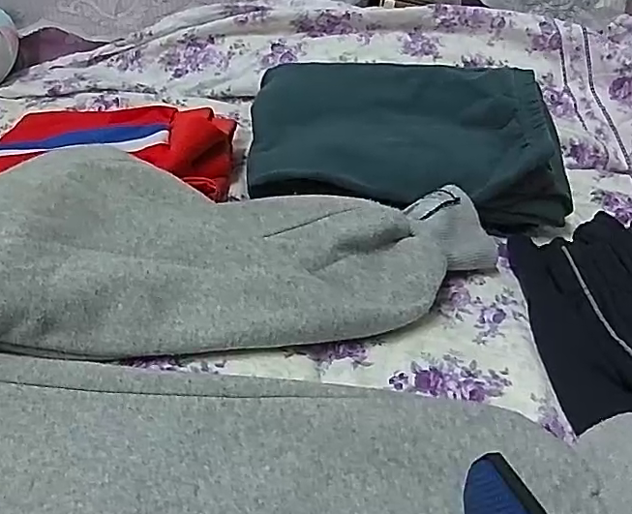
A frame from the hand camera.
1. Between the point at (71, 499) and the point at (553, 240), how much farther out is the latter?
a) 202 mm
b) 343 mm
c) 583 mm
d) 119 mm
a
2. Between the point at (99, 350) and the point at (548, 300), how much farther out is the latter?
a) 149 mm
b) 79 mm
b
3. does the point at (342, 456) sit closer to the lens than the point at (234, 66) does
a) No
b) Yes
b
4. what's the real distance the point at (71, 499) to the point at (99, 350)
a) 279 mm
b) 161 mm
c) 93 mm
c
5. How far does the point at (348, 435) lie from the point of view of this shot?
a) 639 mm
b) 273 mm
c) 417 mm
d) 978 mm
b
